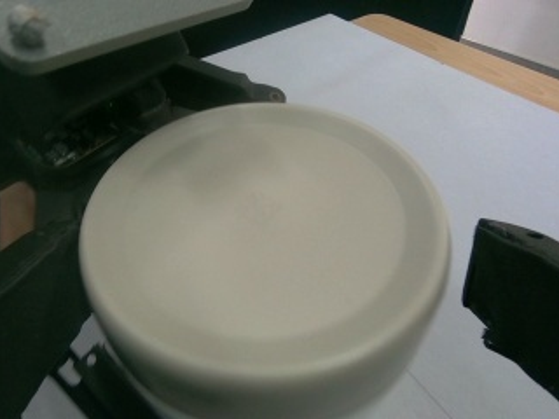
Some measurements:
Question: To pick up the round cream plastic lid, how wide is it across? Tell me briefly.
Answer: Somewhere near 7.3 cm.

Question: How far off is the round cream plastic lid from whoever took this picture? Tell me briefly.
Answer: Depth: 7.8 cm.

